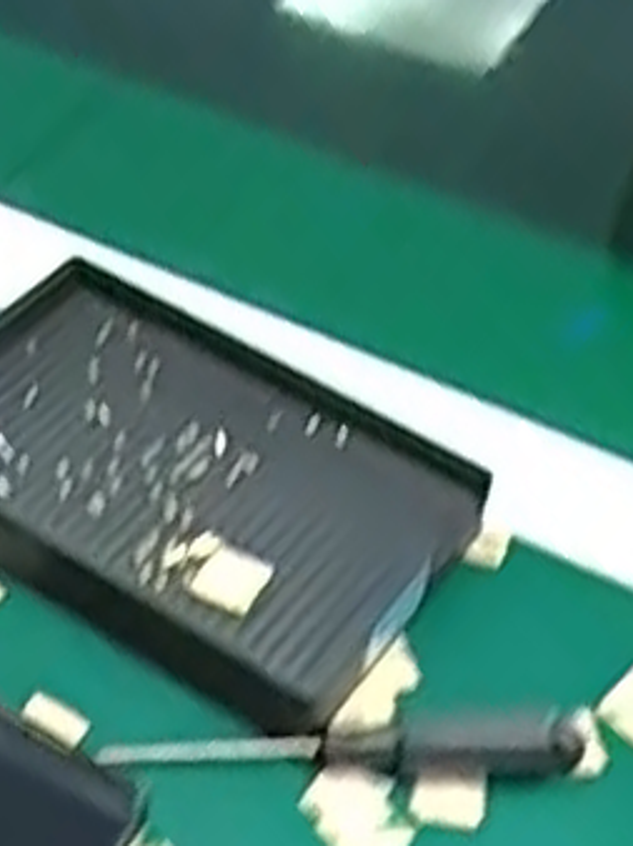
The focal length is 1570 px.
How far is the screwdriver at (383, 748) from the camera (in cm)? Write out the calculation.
Edge pixels: (103, 748), (587, 748)
Actual span across the line of sight ≈ 11.0 cm
Span in the image = 587 − 103 = 484 px
Depth = focal length × actual span ÷ span in the image = 1570 × 11.0 ÷ 484 = 35.7 cm
